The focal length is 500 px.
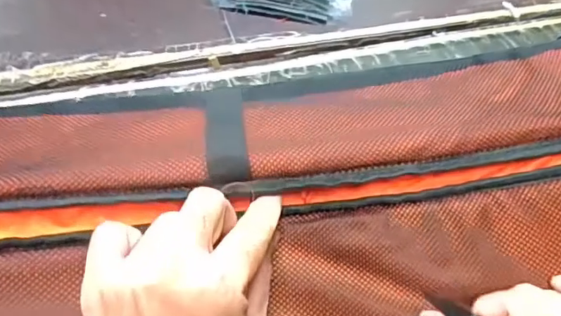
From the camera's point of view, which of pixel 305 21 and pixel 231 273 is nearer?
pixel 231 273

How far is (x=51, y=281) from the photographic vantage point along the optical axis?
0.31 metres

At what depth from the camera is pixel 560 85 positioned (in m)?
0.36

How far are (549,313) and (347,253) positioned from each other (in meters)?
0.12

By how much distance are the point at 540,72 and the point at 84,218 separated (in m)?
0.34

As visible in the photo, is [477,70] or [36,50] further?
[36,50]

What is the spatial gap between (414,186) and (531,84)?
12.7 cm

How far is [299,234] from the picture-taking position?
0.33 metres

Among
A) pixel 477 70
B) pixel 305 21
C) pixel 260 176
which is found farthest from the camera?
pixel 305 21

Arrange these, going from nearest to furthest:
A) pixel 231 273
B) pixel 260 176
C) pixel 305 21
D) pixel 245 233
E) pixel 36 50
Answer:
1. pixel 231 273
2. pixel 245 233
3. pixel 260 176
4. pixel 36 50
5. pixel 305 21

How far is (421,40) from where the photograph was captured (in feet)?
3.10

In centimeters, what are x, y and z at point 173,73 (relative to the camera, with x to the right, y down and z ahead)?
(-17.9, -14.1, 84.6)

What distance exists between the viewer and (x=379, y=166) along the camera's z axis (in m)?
0.32

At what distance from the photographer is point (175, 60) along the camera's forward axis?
2.797ft

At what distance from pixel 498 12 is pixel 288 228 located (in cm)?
87.3

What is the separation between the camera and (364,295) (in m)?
0.33

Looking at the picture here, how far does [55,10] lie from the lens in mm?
905

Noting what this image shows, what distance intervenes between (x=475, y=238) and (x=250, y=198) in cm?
15.2

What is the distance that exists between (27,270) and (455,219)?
27.1 centimetres

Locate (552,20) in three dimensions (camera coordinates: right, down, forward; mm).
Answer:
(553, -280, 1010)

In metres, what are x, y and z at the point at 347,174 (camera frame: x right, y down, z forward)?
(0.043, 0.011, 0.321)

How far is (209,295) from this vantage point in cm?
23.3
